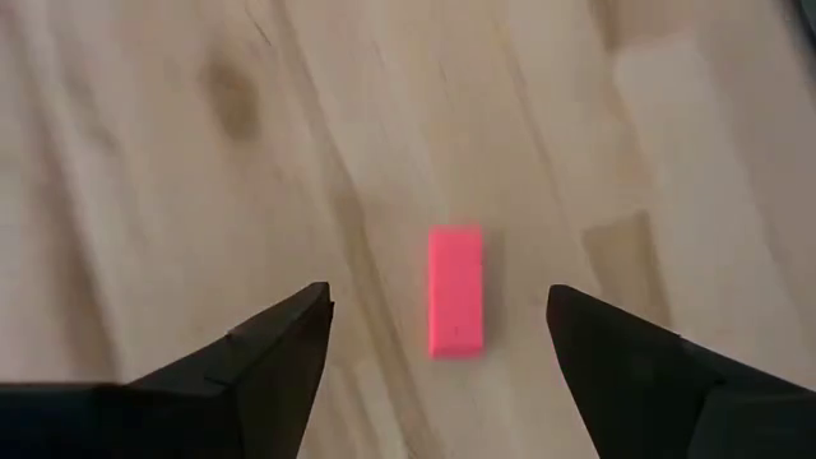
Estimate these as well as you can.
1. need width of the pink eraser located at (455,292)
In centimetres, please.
About 2.3 cm.
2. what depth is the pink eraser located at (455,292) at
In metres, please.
About 0.161 m.
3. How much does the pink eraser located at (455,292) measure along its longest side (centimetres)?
About 5.3 cm.
